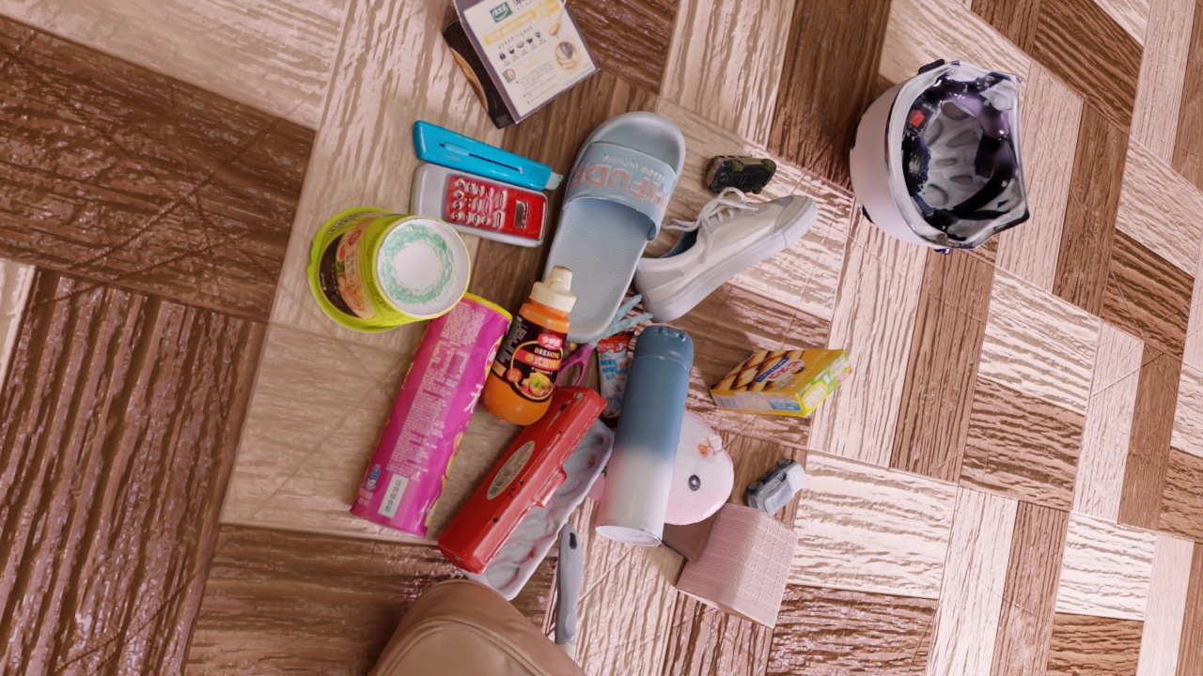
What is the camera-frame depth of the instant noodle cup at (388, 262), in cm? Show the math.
Opposite edges: (307, 269), (470, 269)
Physical span parallel to the image plane: about 13.4 cm
Span in the image = 470 - 307 = 163 px
Focal length: about 860 px
Distance from the camera = focal length * physical span / span in the image = 860 * 13.4 / 163 = 70.7 cm
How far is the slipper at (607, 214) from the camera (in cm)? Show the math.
Opposite edges: (656, 113), (573, 342)
Physical span parallel to the image plane: about 23.7 cm
Span in the image = sqrt((656 - 573)^2 + (342 - 113)^2) = 244 px
Distance from the camera = focal length * physical span / span in the image = 860 * 23.7 / 244 = 83.5 cm
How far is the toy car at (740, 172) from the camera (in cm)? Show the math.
Opposite edges: (704, 173), (774, 173)
Physical span parallel to the image plane: about 7.9 cm
Span in the image = 774 - 704 = 70 px
Distance from the camera = focal length * physical span / span in the image = 860 * 7.9 / 70 = 97.1 cm
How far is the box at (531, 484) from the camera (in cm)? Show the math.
Opposite edges: (604, 399), (467, 576)
Physical span parallel to the image plane: about 21.1 cm
Span in the image = sqrt((604 - 467)^2 + (576 - 399)^2) = 224 px
Distance from the camera = focal length * physical span / span in the image = 860 * 21.1 / 224 = 81.0 cm
